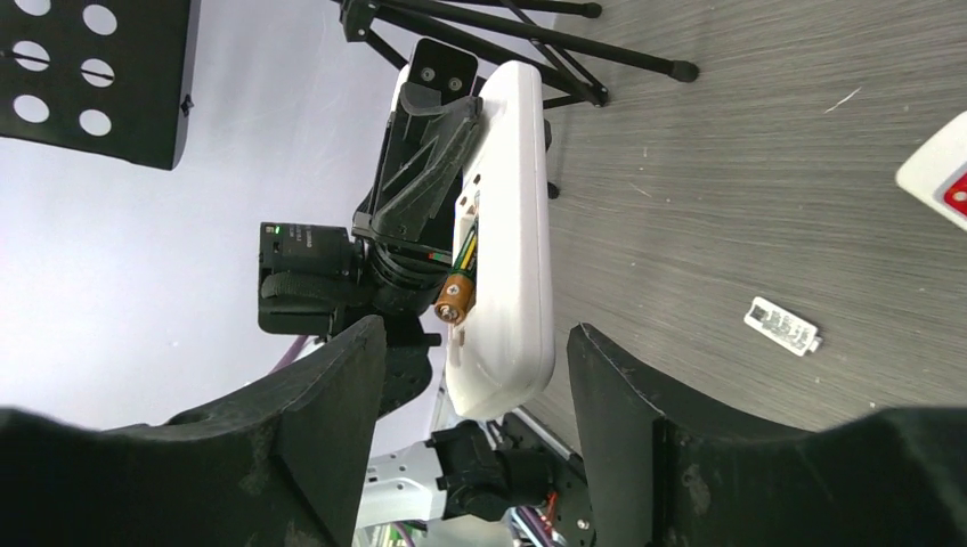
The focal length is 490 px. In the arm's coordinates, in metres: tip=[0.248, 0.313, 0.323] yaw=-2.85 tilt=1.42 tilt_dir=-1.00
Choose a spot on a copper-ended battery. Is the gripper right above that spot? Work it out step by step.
Copper-ended battery: at (453, 299)
Where the gripper would land: (476, 330)
Gap right in the image: about -0.008 m
Gap up in the image: about 0.012 m
Image right, in the arm's axes = (cos(yaw), sin(yaw)) = (cos(-2.85), sin(-2.85)) = (-0.958, -0.287)
Image up, in the arm's axes = (-sin(yaw), cos(yaw)) = (0.287, -0.958)
Move = gap right * image right + gap up * image up = -0.008 * (-0.958, -0.287) + 0.012 * (0.287, -0.958) = (0.011, -0.009) m
Goal = tip + move = (0.248, 0.313) + (0.011, -0.009) = (0.259, 0.304) m
Length of the move = sqrt(0.011^2 + (-0.009)^2) = 0.014 m
Lined up (within 0.02 m)? 0.014 < 0.02, so yes
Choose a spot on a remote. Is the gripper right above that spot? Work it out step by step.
Remote: at (508, 228)
Where the gripper would land: (476, 330)
Gap right in the image: about 0.013 m
Gap up in the image: about 0.030 m
Image right, in the arm's axes = (cos(yaw), sin(yaw)) = (cos(-2.85), sin(-2.85)) = (-0.958, -0.287)
Image up, in the arm's axes = (-sin(yaw), cos(yaw)) = (0.287, -0.958)
Move = gap right * image right + gap up * image up = 0.013 * (-0.958, -0.287) + 0.030 * (0.287, -0.958) = (-0.004, -0.032) m
Goal = tip + move = (0.248, 0.313) + (-0.004, -0.032) = (0.244, 0.281) m
Length of the move = sqrt((-0.004)^2 + (-0.032)^2) = 0.032 m
Lined up (within 0.02 m)? 0.032 >= 0.02, so no
